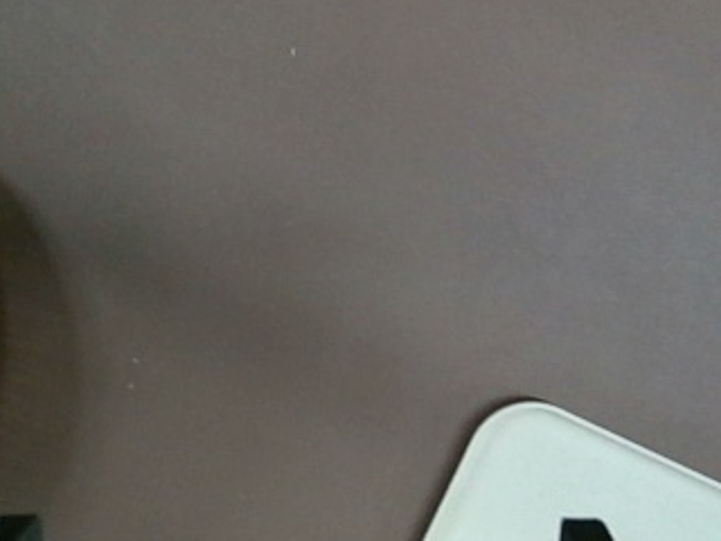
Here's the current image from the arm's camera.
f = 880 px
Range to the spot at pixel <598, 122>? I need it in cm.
44.6 centimetres
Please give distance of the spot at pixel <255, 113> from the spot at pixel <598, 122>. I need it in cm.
17.7 centimetres
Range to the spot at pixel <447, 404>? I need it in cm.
46.1 centimetres
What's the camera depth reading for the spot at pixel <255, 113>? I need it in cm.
45.6 centimetres
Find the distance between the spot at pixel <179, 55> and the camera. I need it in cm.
45.5 centimetres
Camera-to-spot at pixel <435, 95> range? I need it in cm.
45.0 centimetres
